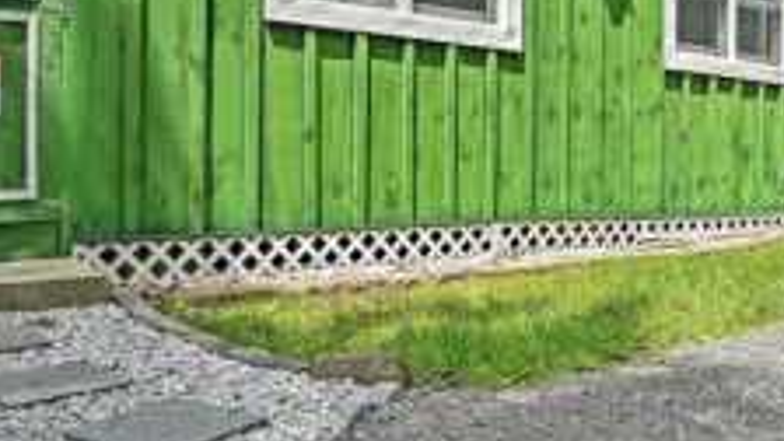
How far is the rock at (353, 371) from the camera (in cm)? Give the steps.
Opposite edges: (309, 367), (407, 370)
Physical span ≈ 34.1 cm
Span in pixels = sqrt((407 - 309)^2 + (370 - 367)^2) = 98 px
Focal length ≈ 960 px
Depth = focal length * physical span / span in pixels = 960 * 34.1 / 98 = 334.0 cm
